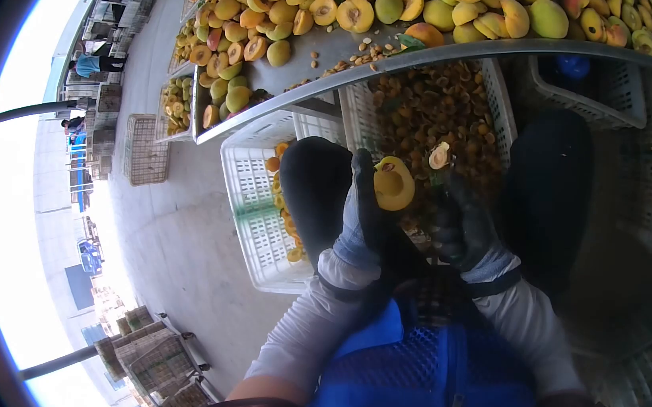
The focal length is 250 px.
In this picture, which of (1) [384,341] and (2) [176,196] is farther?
(2) [176,196]

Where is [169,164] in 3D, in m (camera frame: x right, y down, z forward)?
(-1.305, -0.311, 1.707)

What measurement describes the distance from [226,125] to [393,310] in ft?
1.590

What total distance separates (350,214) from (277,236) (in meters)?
0.707

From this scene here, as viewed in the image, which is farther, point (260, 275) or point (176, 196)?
point (176, 196)

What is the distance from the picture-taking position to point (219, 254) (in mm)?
1367

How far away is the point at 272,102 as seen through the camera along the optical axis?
41.3cm

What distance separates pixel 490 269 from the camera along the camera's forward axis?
22.4cm

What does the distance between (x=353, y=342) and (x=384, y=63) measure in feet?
1.257

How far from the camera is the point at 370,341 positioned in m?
0.254

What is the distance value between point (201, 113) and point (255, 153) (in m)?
0.364

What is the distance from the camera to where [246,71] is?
1.704 ft

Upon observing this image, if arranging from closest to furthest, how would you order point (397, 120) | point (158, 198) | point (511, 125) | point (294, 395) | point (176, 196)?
point (294, 395) < point (511, 125) < point (397, 120) < point (176, 196) < point (158, 198)

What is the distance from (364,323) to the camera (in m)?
0.296

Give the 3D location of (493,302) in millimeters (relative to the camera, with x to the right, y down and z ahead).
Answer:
(201, 123, 229)

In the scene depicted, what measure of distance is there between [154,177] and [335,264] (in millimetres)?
2037

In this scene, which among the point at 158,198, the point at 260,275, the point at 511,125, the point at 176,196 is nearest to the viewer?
the point at 511,125

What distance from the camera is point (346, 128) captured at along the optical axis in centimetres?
53.9

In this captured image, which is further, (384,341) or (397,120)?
(397,120)

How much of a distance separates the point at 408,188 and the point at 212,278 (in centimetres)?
157.0

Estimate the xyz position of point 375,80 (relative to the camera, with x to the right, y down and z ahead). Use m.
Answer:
(0.140, -0.372, 0.658)

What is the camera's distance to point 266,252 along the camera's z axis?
0.868m

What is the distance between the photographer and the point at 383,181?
286 millimetres
